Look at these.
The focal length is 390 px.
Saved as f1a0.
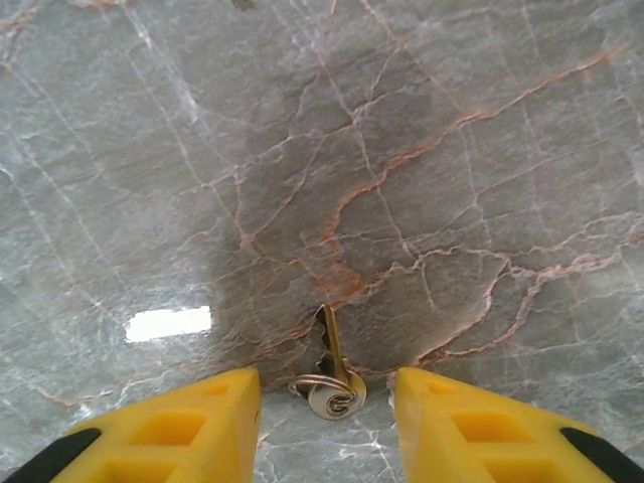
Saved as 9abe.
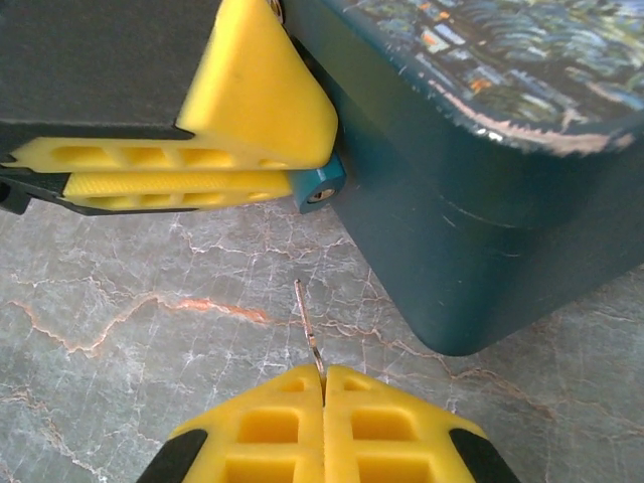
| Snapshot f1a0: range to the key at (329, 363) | 3.6 in. |
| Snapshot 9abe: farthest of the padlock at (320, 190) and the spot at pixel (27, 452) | The spot at pixel (27, 452). |
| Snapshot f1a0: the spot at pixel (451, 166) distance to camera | 3.1 in. |
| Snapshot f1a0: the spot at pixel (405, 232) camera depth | 3.3 in. |
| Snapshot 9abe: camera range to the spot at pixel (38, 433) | 7.6 in. |
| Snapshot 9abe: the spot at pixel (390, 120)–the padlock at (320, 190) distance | 1.6 in. |
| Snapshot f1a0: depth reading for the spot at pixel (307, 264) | 3.4 in. |
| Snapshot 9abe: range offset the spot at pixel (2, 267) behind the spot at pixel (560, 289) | 7.1 in. |
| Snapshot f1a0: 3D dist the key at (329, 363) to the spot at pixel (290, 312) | 0.6 in. |
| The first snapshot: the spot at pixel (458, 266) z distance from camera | 3.4 in. |
